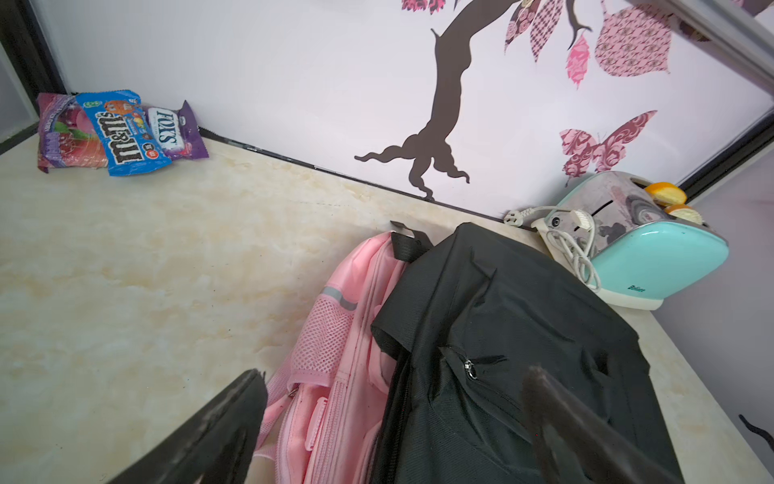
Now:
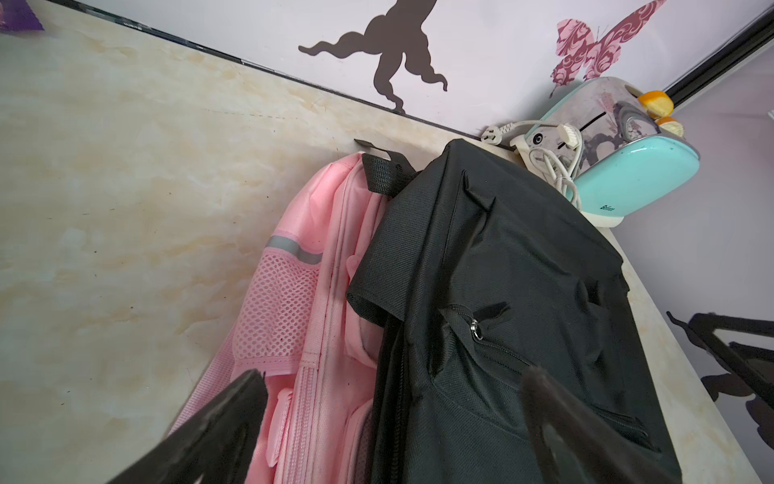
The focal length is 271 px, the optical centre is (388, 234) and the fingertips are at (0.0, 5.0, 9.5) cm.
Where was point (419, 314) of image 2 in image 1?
[424, 349]
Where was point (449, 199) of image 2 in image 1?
[455, 267]
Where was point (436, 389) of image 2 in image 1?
[434, 411]
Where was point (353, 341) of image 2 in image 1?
[375, 370]
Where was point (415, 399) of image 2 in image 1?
[413, 409]
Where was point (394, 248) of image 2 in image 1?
[407, 299]
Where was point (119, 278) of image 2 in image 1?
[224, 309]
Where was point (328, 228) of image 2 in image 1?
[363, 284]
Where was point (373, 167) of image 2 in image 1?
[398, 242]
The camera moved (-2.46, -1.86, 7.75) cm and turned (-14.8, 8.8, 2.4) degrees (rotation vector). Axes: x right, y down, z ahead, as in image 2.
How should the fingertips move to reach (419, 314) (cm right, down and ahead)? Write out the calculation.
Same point in image 1: (424, 349)
Lens distortion: small, but non-square pixels can throw off triangulation
Depth by eye: about 17.2 cm
Right of the camera: about 2.0 cm
Down from the camera: about 4.8 cm
Offset = (right, down, depth) - fingertips = (2.0, 4.8, 17.2) - (0.0, 5.0, 9.5) = (2.0, -0.2, 7.7) cm
Would closing now pinch that exact spot? no
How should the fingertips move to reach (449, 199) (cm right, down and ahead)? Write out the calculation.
Same point in image 1: (455, 267)
Lens distortion: small
Corrected for the turn = (455, 267) rotated by (14.8, -8.8, -2.4) degrees = (412, 195)
Shift in x = 412 - 449 = -37 px
Pixels from centre = 412 - 388 = 24 px
Depth = (focal length * move right - pixels from centre * move ahead) / shift = (271 * (-2.46) - 24 * 7.75) / (-37) = (-666.66 - 186) / (-37) = -852.66 / (-37) = 23.0 cm
Right of the camera: about 5.1 cm
Down from the camera: about -2.8 cm
Offset = (right, down, depth) - fingertips = (5.1, -2.8, 23.0) - (0.0, 5.0, 9.5) = (5.1, -7.8, 13.5) cm
Would closing now pinch that exact spot? no
